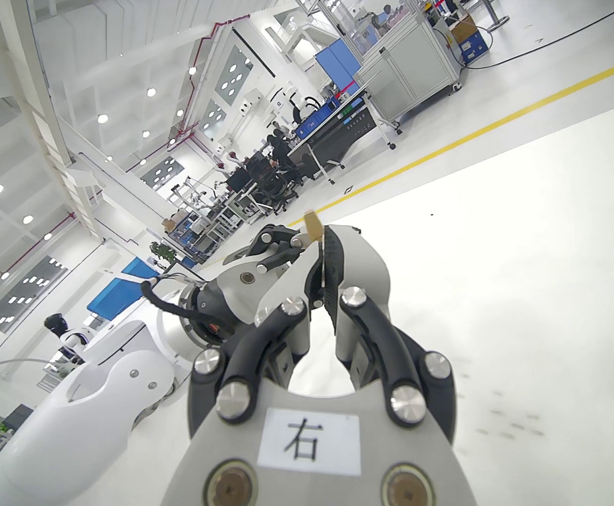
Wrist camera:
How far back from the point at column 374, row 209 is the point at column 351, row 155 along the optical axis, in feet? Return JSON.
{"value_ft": 10.6}

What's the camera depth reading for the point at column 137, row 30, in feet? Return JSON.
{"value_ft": 9.6}

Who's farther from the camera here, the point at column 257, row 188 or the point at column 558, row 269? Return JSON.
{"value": "point at column 257, row 188"}

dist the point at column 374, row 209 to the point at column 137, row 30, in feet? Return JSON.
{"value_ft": 15.3}

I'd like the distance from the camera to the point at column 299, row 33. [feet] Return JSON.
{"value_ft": 15.6}

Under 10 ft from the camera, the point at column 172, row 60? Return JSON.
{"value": false}

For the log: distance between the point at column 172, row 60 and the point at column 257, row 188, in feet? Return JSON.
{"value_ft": 9.5}

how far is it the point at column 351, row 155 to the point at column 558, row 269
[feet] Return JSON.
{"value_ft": 12.9}

